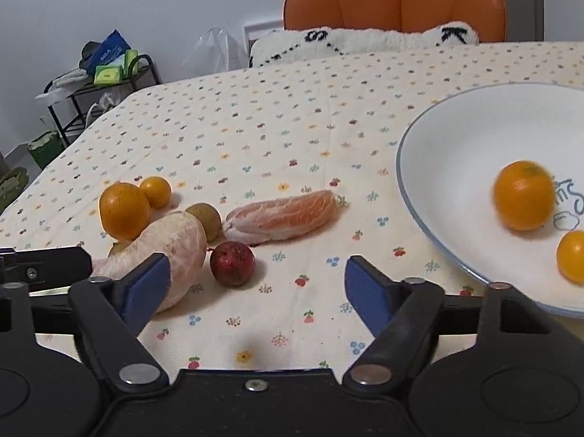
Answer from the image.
**Would the white plate at pixel (575, 122) appear on the right or left if this photo were shown mirrored?**
left

**After the wrist spins the camera 360 degrees about its viewing axis, where does the white plate at pixel (575, 122) appear, right or left?**
right

